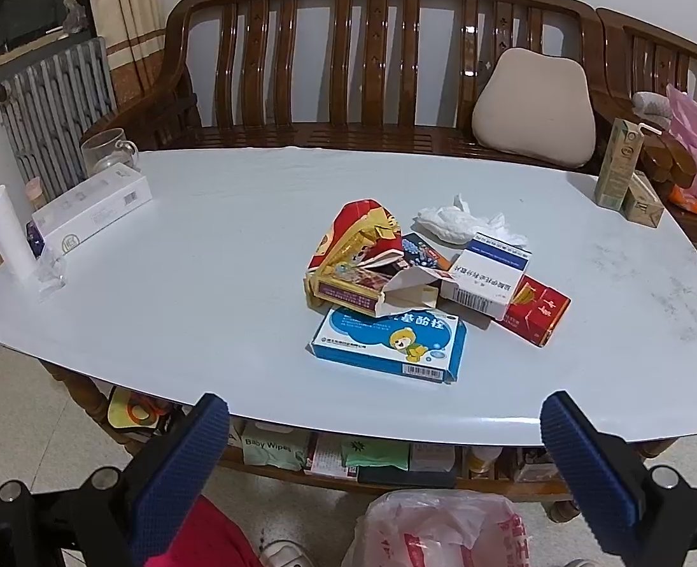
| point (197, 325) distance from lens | 14.2 in. |
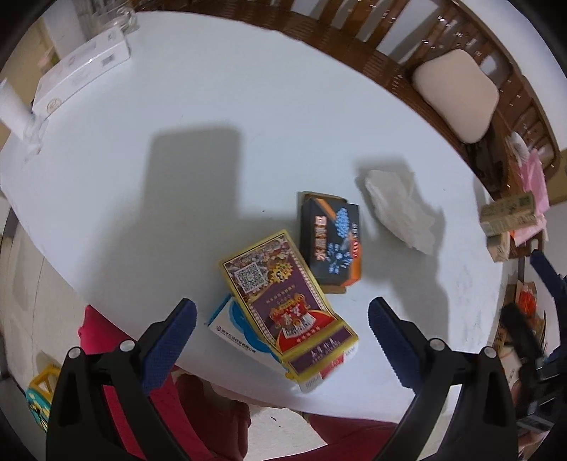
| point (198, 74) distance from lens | 8.5 in. |
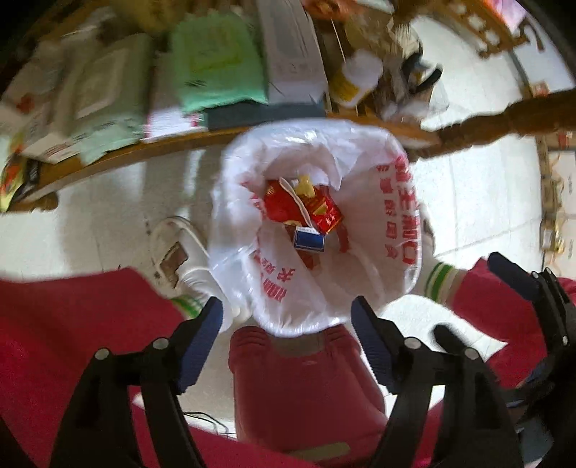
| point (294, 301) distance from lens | 10.9 in. |
